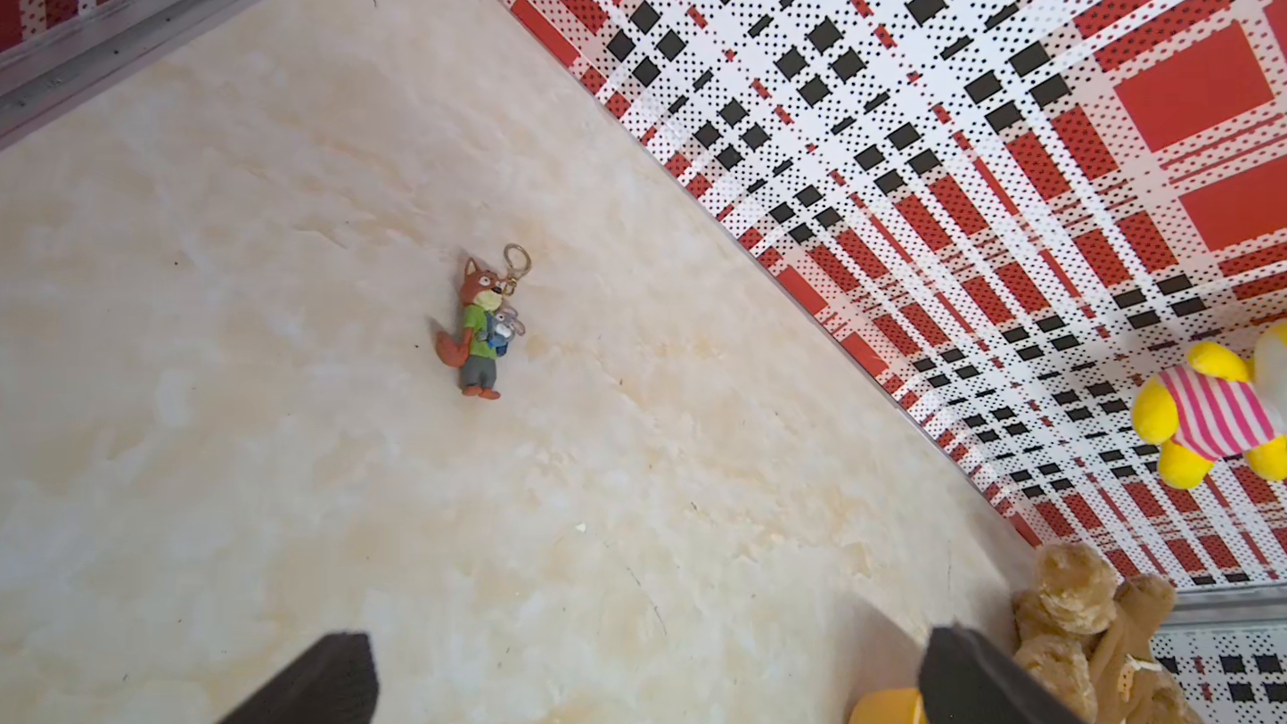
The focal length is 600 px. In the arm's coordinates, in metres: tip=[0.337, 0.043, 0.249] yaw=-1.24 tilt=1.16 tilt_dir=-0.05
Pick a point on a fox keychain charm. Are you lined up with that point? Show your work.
Fox keychain charm: pixel (491, 325)
Going straight down, the gripper lands at: (282, 694)
Error right in the picture ~ 0.058 m
Error up in the picture ~ 0.179 m
Picture right, in the arm's axes = (cos(yaw), sin(yaw)) = (cos(-1.24), sin(-1.24)) = (0.325, -0.946)
Picture up, in the arm's axes = (-sin(yaw), cos(yaw)) = (0.946, 0.325)
Move = error right * picture right + error up * picture up = 0.058 * (0.325, -0.946) + 0.179 * (0.946, 0.325) = (0.188, 0.003) m
New position = tip + move = (0.337, 0.043) + (0.188, 0.003) = (0.525, 0.046) m
Distance to move = sqrt(0.188**2 + 0.003**2) = 0.188 m
Lined up (within 0.02 m)? 0.188 >= 0.02, so no
